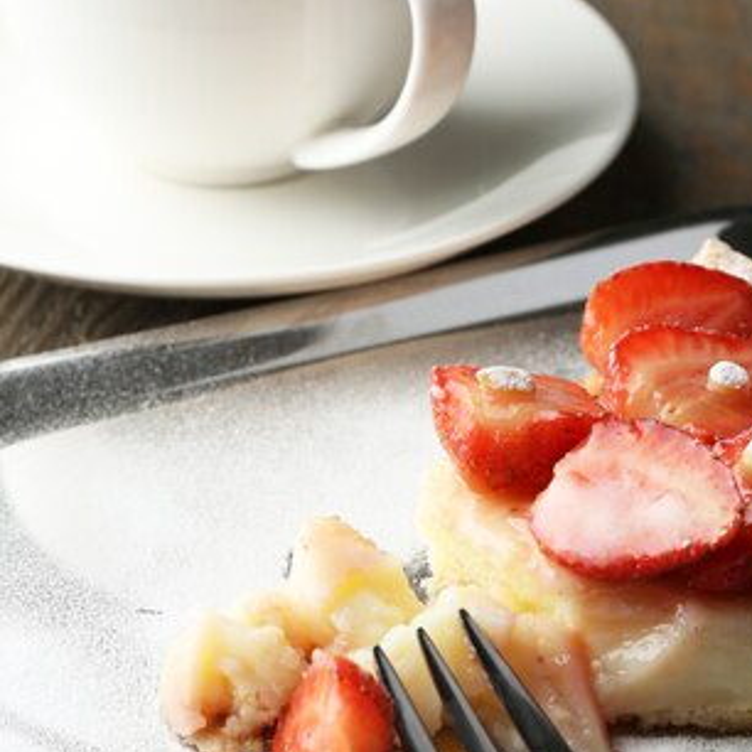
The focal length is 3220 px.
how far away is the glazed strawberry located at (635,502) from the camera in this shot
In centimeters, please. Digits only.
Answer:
47.2
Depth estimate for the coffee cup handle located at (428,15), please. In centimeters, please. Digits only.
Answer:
56.3
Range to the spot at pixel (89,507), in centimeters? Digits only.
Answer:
50.3
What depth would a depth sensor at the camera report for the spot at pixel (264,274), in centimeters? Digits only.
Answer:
55.5
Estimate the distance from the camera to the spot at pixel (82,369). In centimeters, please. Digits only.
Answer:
52.8
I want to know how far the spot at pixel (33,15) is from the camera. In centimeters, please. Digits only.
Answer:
57.5
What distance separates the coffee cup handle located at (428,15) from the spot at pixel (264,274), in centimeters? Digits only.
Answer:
5.4
